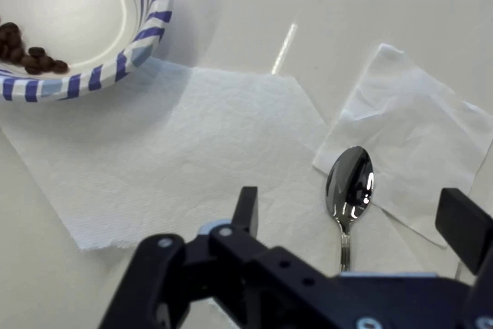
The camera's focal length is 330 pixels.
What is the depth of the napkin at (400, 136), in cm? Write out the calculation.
Physical size ≈ 12.3 cm
Edges: (346, 104), (473, 179)
Apparent size = sqrt((473 - 346)^2 + (179 - 104)^2) = 147 px
Depth = focal length * physical size / apparent size = 330 * 12.3 / 147 = 27.6 cm
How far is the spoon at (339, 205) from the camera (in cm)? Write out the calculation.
Physical size ≈ 2.8 cm
Edges: (326, 202), (363, 212)
Apparent size = sqrt((363 - 326)^2 + (212 - 202)^2) = 38 px
Depth = focal length * physical size / apparent size = 330 * 2.8 / 38 = 24.3 cm
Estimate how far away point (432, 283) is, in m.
0.093
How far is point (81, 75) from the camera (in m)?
0.190
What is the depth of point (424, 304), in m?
0.085
